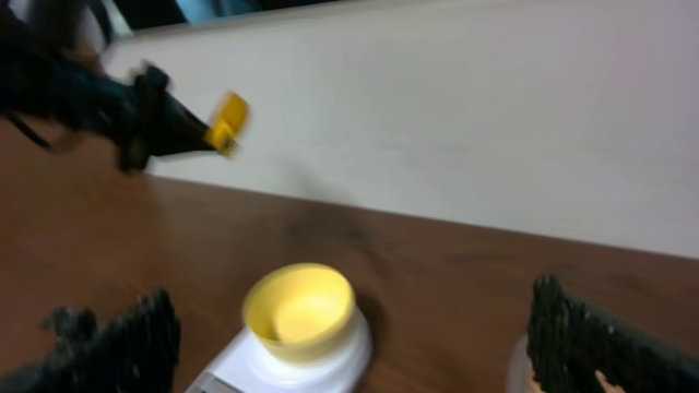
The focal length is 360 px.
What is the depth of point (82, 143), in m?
1.010
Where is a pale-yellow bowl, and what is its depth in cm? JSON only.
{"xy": [299, 301], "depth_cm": 44.5}
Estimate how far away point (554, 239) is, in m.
0.543
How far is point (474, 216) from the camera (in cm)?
63.5
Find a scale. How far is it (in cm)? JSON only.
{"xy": [244, 371], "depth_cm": 39.9}
